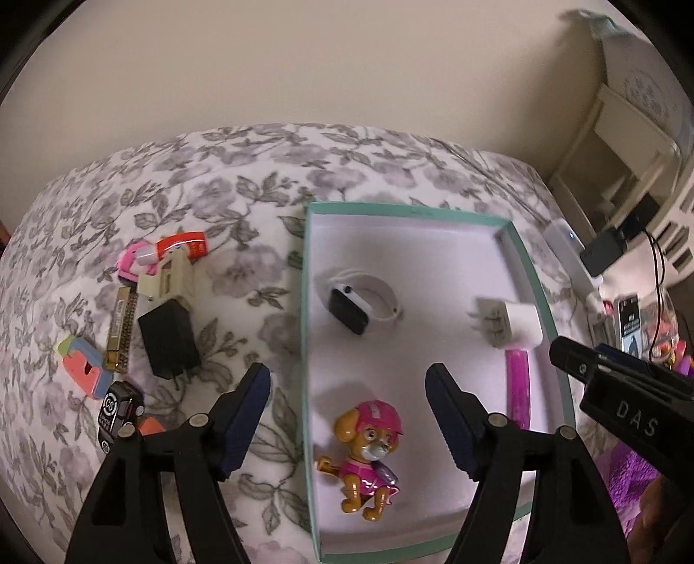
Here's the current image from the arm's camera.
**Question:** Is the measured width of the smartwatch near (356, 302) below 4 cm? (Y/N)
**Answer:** N.

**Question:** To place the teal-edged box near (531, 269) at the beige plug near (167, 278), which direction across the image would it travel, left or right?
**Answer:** left

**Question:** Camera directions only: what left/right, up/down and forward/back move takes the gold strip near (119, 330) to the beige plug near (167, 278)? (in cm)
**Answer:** right 4.5 / up 4.6 / forward 2.4

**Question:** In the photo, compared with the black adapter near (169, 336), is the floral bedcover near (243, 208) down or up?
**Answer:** up

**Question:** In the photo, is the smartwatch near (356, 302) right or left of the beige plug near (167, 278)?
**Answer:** right

